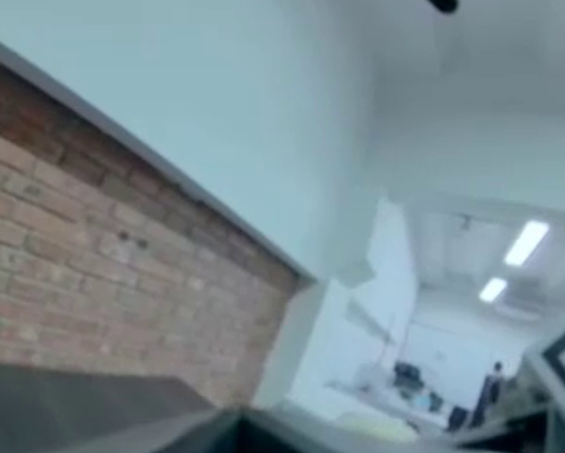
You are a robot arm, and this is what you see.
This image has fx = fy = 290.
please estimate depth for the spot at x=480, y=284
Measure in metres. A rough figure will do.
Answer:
4.87 metres
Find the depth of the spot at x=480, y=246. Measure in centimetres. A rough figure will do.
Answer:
396 centimetres
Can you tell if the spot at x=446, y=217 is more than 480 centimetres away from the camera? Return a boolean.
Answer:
false
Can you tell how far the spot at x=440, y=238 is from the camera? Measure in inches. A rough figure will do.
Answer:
165 inches
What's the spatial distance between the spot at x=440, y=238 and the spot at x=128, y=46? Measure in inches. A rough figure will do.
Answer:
181 inches
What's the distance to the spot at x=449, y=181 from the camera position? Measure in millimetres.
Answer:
1586 millimetres
